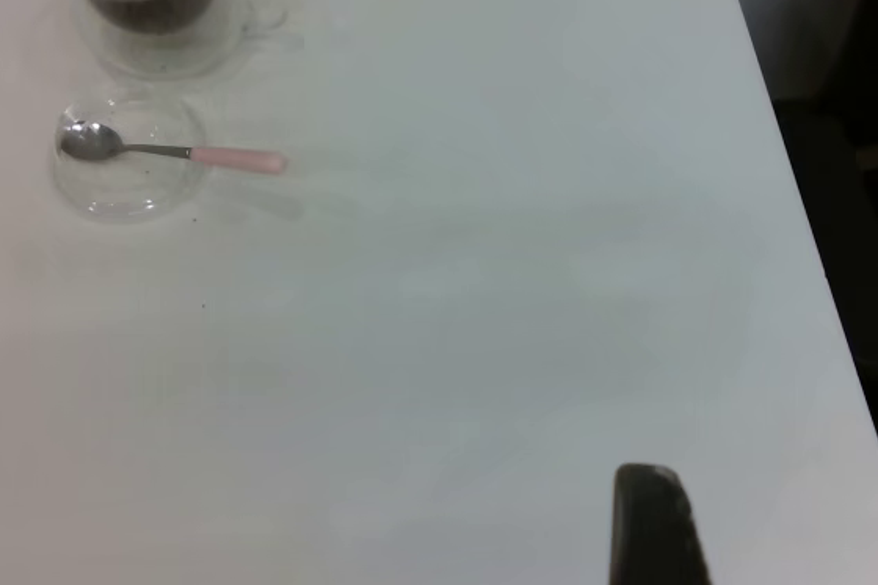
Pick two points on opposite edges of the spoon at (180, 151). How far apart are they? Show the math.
Physical size: about 12.9 cm
Endpoints: (62, 138), (286, 163)
Size in the image = sqrt((286 - 62)^2 + (163 - 138)^2) = 225 px
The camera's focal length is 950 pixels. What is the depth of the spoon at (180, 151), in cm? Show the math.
Distance from the camera = focal length * physical size / size in the image = 950 * 12.9 / 225 = 54.5 cm
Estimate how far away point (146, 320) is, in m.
0.50
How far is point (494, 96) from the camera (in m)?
0.58
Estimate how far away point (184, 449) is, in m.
0.47
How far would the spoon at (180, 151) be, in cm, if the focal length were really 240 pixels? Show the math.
Distance from the camera = focal length * physical size / size in the image = 240 * 12.9 / 225 = 13.8 cm
